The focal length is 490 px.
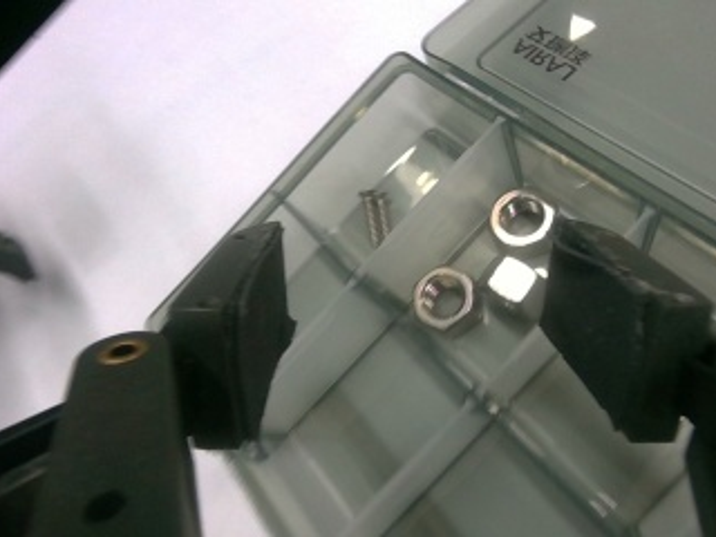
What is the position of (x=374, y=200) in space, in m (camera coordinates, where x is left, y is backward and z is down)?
(-0.007, -0.193, -0.027)

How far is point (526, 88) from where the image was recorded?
0.16 meters

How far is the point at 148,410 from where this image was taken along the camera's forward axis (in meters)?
0.06

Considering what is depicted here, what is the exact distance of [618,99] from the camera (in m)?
0.15

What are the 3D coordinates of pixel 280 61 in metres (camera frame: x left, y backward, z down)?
(0.039, -0.248, -0.105)

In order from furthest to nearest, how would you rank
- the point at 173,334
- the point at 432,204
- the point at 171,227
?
1. the point at 171,227
2. the point at 432,204
3. the point at 173,334

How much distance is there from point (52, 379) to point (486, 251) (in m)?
0.21

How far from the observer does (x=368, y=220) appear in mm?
194

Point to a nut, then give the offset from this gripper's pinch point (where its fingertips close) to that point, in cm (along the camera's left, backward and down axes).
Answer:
(522, 218), offset (-4.4, -5.7, -2.4)

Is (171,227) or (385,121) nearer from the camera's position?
(385,121)

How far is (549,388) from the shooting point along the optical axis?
14.8cm

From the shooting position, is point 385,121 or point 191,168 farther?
point 191,168

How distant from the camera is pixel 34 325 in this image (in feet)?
0.86

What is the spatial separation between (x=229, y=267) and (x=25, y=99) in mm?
351

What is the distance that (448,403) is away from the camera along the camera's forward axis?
0.525ft

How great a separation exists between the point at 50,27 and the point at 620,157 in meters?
0.41

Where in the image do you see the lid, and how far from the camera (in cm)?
(694, 101), 15.2 cm

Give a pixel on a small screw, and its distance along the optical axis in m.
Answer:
[377, 213], 0.192 m

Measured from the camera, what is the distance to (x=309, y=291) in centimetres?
19.6

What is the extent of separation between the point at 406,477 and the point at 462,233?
8.4 cm
